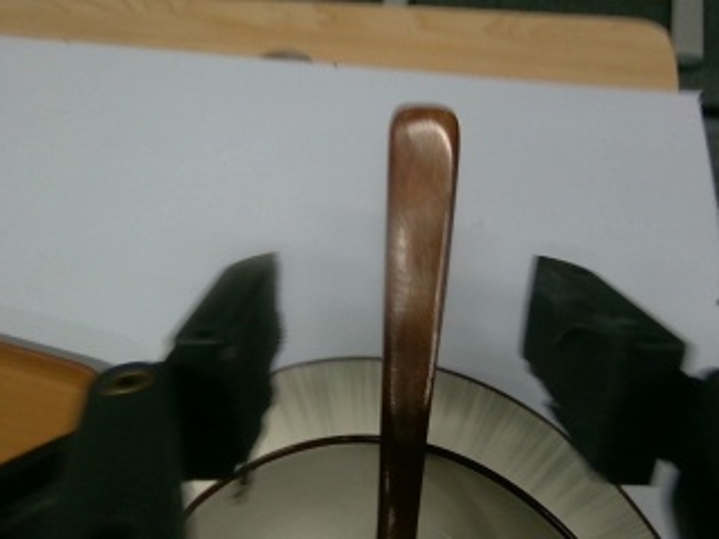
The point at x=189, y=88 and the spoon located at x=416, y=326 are 11.3 in apart.
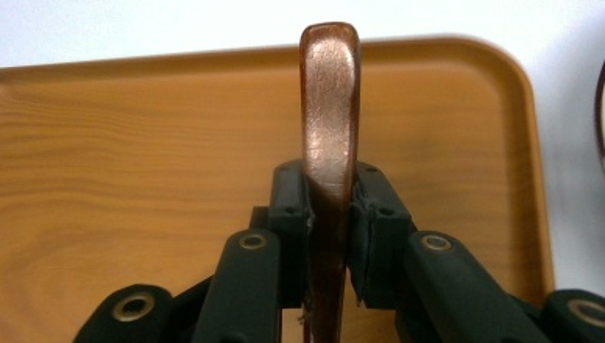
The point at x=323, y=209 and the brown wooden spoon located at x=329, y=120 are 0.9 in apart.
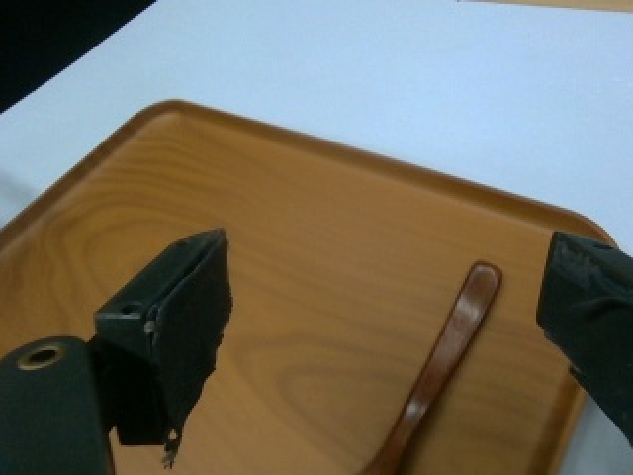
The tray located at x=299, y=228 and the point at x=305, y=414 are 4.4 in apart.
